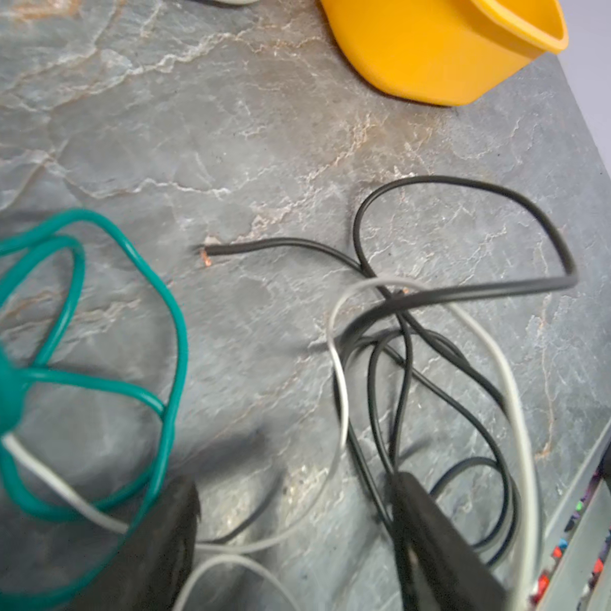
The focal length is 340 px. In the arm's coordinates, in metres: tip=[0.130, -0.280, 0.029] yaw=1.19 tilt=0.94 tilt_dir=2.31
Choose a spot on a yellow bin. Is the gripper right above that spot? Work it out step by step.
Yellow bin: at (435, 52)
Where the gripper would land: (252, 491)
Gap right in the image: about 0.074 m
Gap up in the image: about 0.186 m
Image right, in the arm's axes = (cos(yaw), sin(yaw)) = (cos(1.19), sin(1.19)) = (0.372, 0.928)
Image up, in the arm's axes = (-sin(yaw), cos(yaw)) = (-0.928, 0.372)
Move = gap right * image right + gap up * image up = 0.074 * (0.372, 0.928) + 0.186 * (-0.928, 0.372) = (-0.145, 0.138) m
New position = tip + move = (0.130, -0.280) + (-0.145, 0.138) = (-0.015, -0.142) m
Distance to move = sqrt((-0.145)^2 + 0.138^2) = 0.200 m
Lined up (within 0.02 m)? 0.200 >= 0.02, so no
